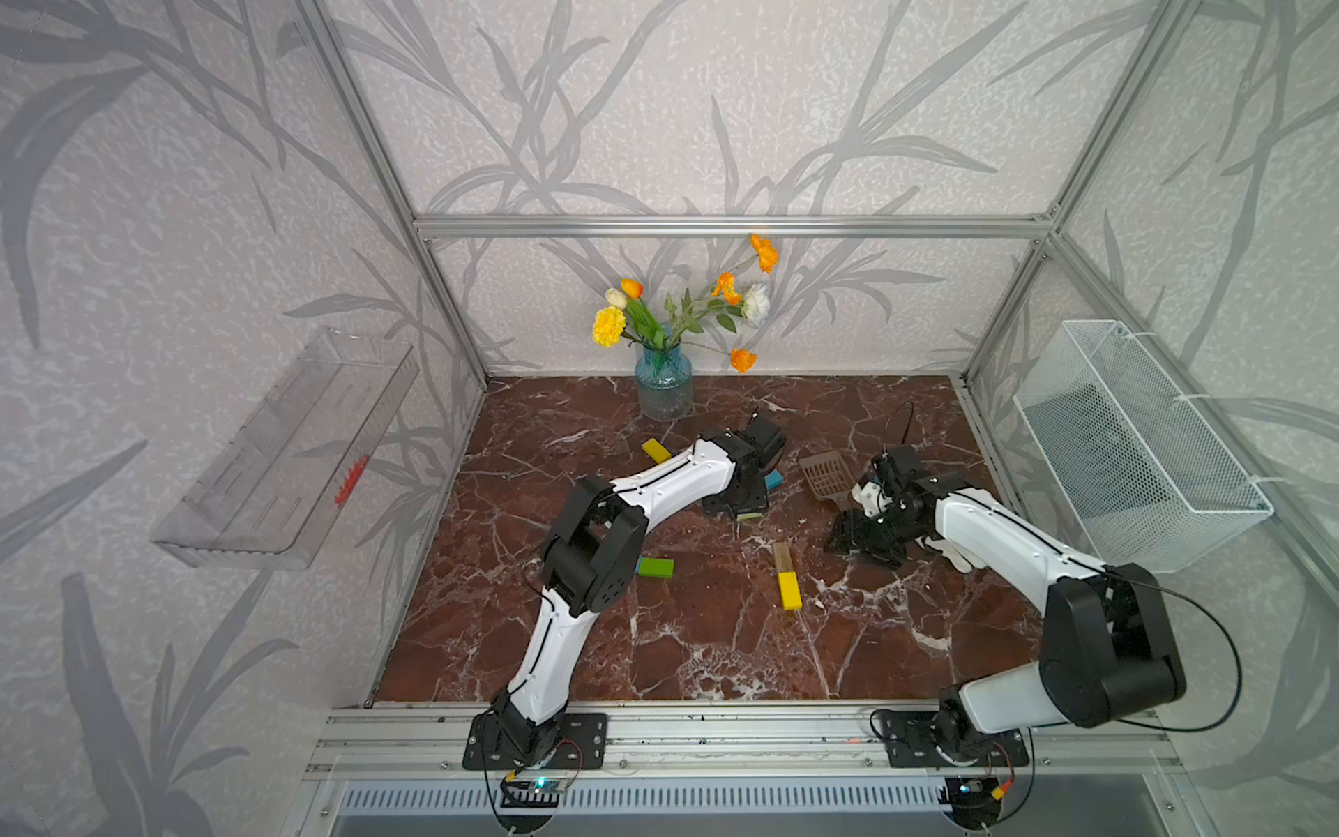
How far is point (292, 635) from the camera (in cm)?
71.5
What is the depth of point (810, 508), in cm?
100.8
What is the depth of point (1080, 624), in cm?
43.8
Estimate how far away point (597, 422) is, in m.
1.150
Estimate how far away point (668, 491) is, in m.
0.595
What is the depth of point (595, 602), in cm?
54.0
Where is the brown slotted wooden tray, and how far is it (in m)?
(830, 478), 1.052 m
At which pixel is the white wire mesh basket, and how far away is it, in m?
(1170, 503), 0.609 m
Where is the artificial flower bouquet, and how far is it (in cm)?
(621, 319), 92.4 cm
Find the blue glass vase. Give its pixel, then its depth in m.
(664, 378), 1.059 m
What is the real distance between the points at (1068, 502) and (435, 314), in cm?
121.1
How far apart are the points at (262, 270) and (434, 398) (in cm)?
44.4
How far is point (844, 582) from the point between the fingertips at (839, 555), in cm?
7.2
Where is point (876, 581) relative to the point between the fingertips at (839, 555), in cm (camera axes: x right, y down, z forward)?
7.5, 5.5, 3.6
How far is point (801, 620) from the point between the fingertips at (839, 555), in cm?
12.7
